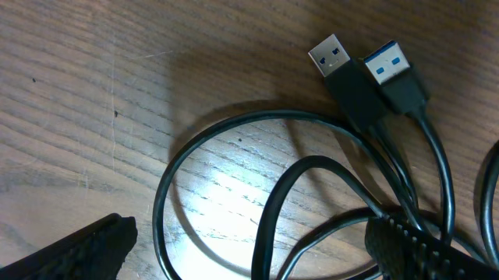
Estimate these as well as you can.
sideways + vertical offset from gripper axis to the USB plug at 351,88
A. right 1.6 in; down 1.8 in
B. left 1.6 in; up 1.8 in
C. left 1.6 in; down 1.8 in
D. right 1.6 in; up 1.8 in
D

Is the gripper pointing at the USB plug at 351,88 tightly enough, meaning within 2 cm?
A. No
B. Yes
A

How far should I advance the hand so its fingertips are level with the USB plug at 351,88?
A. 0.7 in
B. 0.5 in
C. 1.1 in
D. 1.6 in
C

